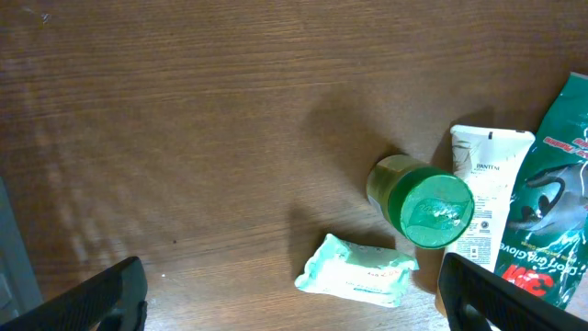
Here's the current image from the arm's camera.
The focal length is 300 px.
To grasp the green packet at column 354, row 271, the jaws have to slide right.
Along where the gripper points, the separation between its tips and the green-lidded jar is 0.133 metres.
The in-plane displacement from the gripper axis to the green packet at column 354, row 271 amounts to 0.060 metres to the right and 0.155 metres down.
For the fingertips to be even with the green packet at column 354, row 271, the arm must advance 0.151 metres.
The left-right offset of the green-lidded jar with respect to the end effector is 0.102 metres to the right.
